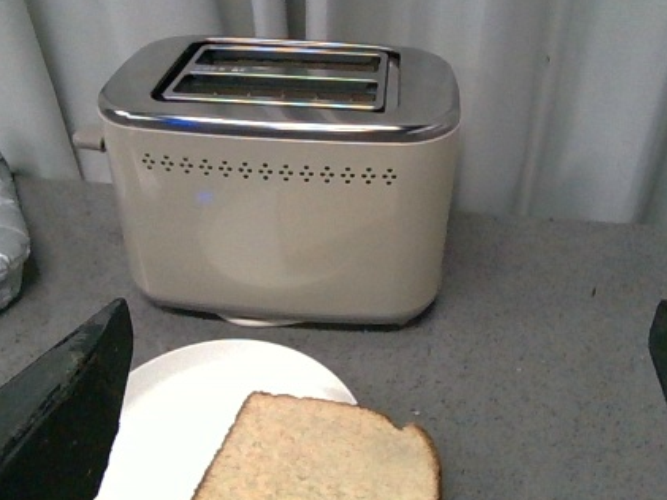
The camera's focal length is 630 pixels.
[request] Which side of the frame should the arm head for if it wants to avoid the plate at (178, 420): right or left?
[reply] Right.
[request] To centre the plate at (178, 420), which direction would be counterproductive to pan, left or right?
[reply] Right.
